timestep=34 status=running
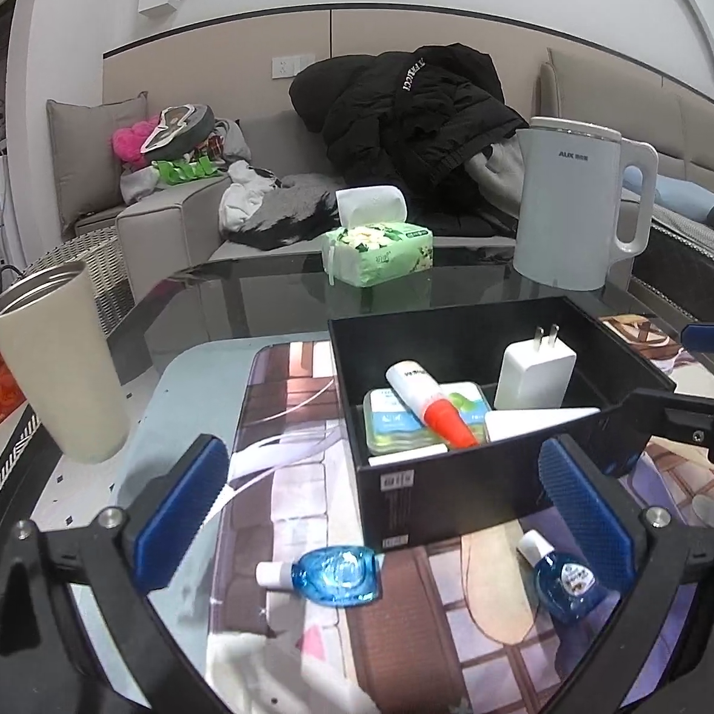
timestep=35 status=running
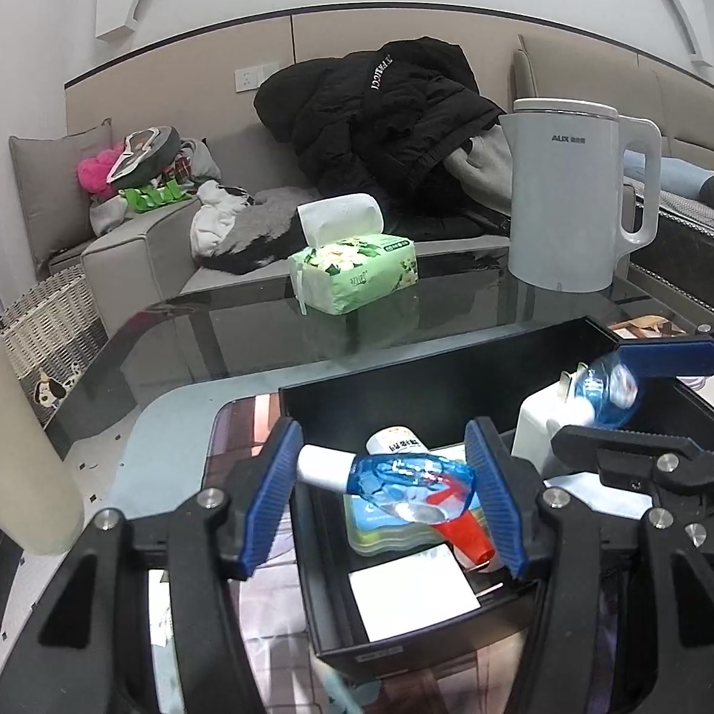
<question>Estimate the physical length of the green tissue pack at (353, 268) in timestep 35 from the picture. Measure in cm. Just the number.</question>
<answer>14.1</answer>
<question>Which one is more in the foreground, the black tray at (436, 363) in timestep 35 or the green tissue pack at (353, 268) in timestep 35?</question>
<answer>black tray</answer>
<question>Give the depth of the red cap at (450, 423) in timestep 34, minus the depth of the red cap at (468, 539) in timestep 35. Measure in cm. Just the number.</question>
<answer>6.9</answer>
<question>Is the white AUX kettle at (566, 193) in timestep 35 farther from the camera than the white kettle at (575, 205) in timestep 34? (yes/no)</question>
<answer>no</answer>
